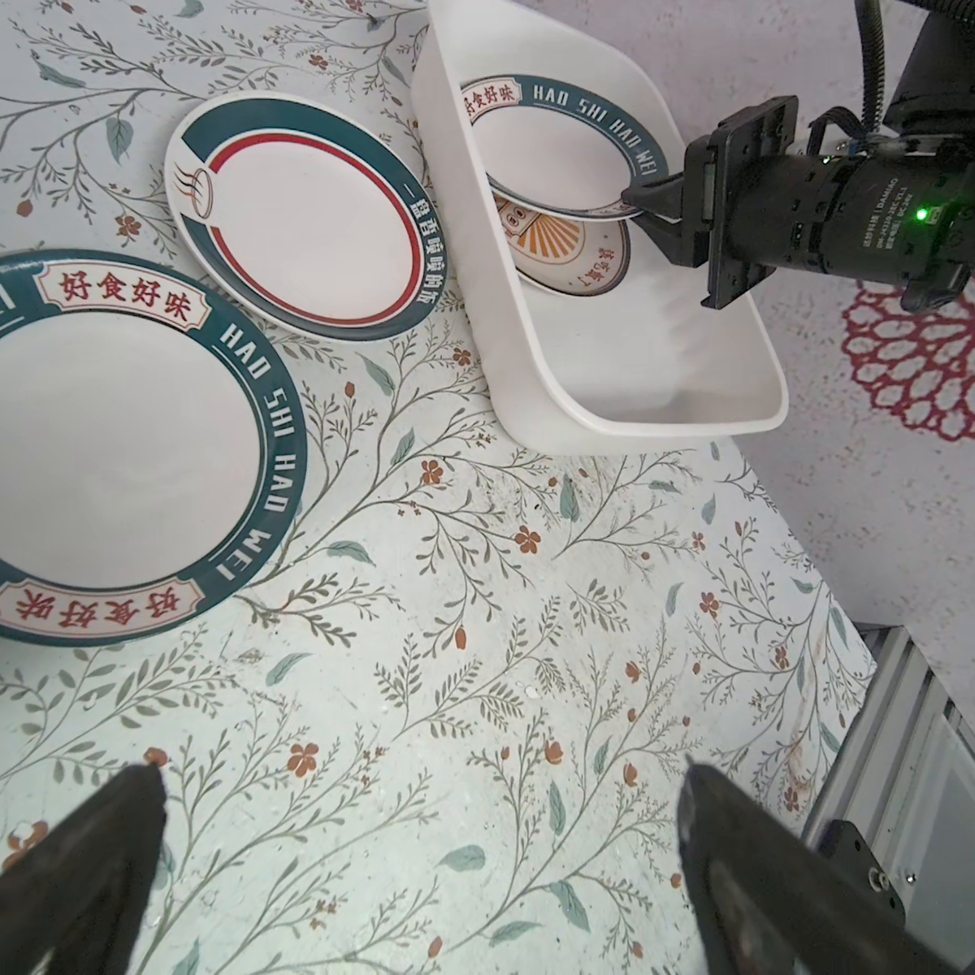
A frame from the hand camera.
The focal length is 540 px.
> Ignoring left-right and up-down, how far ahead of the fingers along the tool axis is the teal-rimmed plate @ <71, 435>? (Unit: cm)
17.1
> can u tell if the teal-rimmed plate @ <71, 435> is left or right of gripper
left
